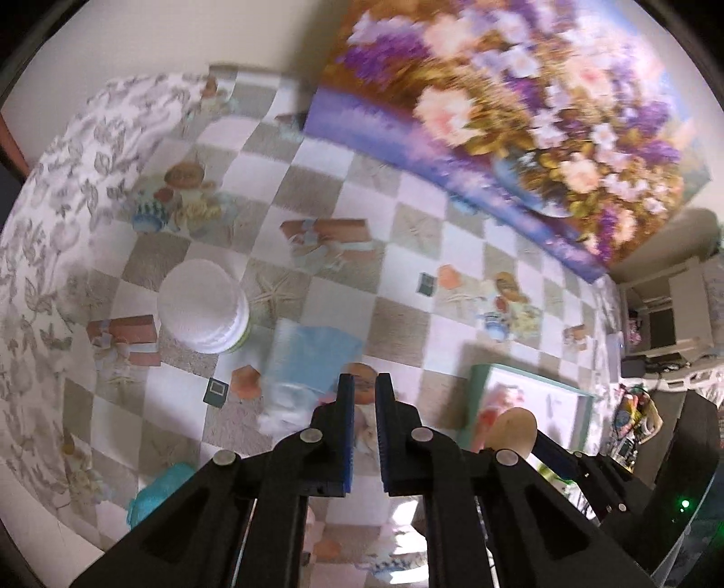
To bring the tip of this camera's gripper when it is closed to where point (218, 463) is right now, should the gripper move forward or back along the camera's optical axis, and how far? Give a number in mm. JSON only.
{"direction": "back", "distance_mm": 69}

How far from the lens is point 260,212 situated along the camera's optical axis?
0.264m

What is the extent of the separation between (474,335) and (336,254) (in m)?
0.186

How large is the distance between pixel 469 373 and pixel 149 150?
48.9 centimetres

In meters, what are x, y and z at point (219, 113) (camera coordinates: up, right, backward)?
(0.266, -0.190, -0.269)

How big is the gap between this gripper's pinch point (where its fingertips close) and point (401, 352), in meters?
0.158

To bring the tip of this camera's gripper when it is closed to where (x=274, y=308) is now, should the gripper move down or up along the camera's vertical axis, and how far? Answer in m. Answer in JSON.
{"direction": "up", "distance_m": 0.037}

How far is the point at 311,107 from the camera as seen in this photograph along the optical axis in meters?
0.261

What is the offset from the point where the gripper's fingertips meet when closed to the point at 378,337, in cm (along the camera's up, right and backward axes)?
(0.8, 1.8, -14.8)

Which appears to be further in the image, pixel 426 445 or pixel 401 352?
pixel 401 352

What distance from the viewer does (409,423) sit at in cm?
8.5

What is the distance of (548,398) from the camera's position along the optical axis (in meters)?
0.338

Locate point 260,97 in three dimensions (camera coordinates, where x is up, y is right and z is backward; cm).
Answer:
(29.2, -13.8, -28.0)

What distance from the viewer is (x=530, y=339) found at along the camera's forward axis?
13.55 inches

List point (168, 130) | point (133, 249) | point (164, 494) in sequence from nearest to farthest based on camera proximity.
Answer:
point (164, 494), point (133, 249), point (168, 130)

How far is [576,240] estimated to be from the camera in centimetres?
35.5

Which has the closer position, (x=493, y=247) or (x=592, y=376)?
(x=493, y=247)

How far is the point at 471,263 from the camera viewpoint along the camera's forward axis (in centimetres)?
33.2

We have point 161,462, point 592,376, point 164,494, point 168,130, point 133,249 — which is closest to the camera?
point 164,494

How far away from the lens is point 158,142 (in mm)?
236

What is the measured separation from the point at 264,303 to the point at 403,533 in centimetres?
30.0

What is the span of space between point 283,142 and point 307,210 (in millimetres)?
106

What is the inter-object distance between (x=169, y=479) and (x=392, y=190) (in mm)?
383

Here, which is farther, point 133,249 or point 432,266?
point 432,266

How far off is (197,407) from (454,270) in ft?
1.040

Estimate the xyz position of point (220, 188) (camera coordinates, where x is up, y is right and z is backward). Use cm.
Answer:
(13.3, -15.3, -25.4)

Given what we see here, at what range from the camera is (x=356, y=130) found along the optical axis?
0.936 feet
